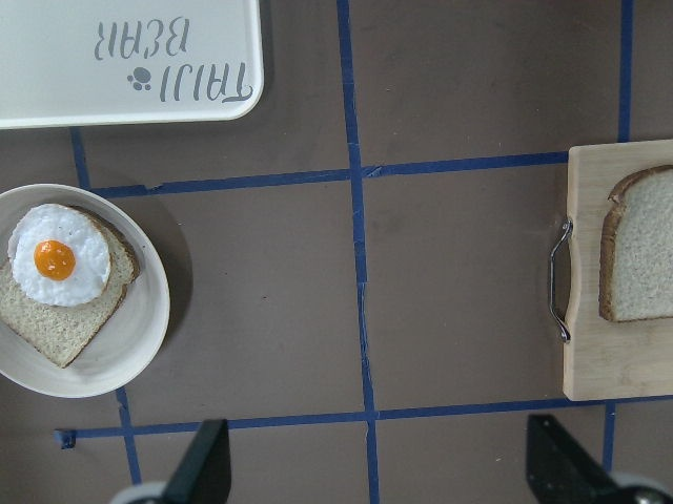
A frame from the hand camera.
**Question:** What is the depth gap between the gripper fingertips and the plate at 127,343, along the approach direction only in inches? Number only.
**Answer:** 11.8

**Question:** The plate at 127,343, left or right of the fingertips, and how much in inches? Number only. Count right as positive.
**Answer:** -8.4

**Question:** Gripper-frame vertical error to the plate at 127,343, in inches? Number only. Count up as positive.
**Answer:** -2.5

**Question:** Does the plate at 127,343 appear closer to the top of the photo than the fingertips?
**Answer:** yes

